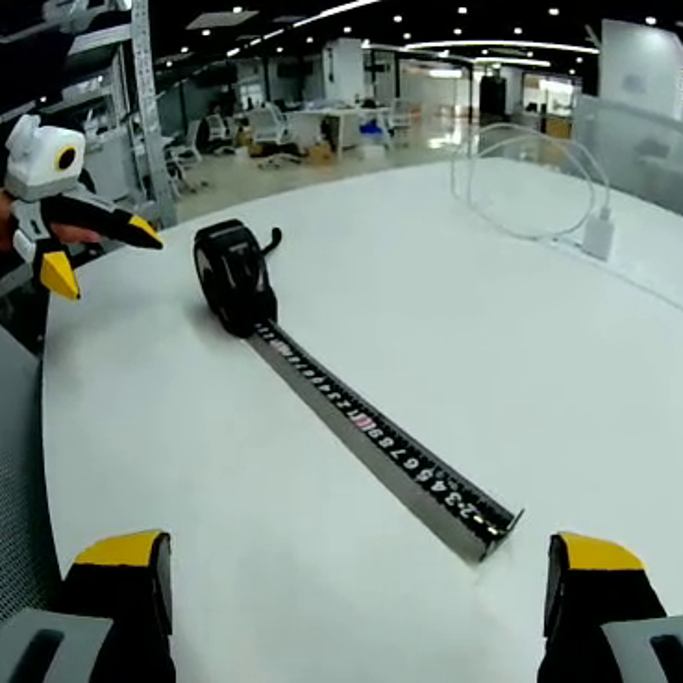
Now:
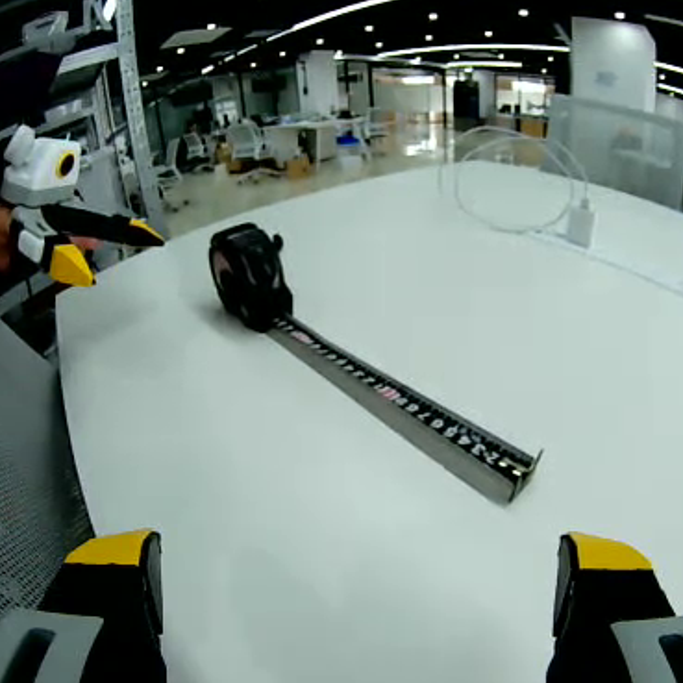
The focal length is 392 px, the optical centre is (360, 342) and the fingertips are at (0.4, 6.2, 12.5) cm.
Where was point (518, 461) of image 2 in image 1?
[495, 518]
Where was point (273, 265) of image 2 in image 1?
[256, 267]
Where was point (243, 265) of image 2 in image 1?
[223, 266]
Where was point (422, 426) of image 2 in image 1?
[394, 465]
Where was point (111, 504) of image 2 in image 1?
[77, 511]
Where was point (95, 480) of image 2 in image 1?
[59, 486]
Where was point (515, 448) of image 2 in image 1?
[494, 503]
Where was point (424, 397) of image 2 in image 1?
[402, 430]
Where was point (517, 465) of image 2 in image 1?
[493, 523]
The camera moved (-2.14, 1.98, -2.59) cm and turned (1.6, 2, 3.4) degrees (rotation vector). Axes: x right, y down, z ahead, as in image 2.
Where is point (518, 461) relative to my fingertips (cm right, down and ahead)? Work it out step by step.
Match in image 1: (495, 518)
Lens distortion: too large to triangulate
Depth ~ 18.8 cm
Right of the camera ~ 8.3 cm
Down from the camera ~ 6.3 cm
Offset = (right, down, depth) - fingertips = (8.3, 6.3, 18.8) - (0.4, 6.2, 12.5) = (7.9, 0.1, 6.3) cm
Between the fingers? no
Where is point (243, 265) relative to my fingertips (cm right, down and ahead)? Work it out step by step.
Match in image 1: (223, 266)
Lens distortion: small
Without the rotation = (223, 266) rotated by (-1.6, -2, -3.4) degrees = (204, 285)
Disparity in x = 204 - 243 = -39 px
Pixels from centre = 204 - 360 = -156 px
Depth = (focal length * move right - pixels from centre * move ahead) / disparity = (392 * (-2.14) - (-156) * (-2.59)) / (-39) = (-838.88 - 404.04) / (-39) = -1242.92 / (-39) = 31.9 cm
Right of the camera ~ -9.9 cm
Down from the camera ~ -6.5 cm
Offset = (right, down, depth) - fingertips = (-9.9, -6.5, 31.9) - (0.4, 6.2, 12.5) = (-10.3, -12.7, 19.4) cm
Between the fingers? no
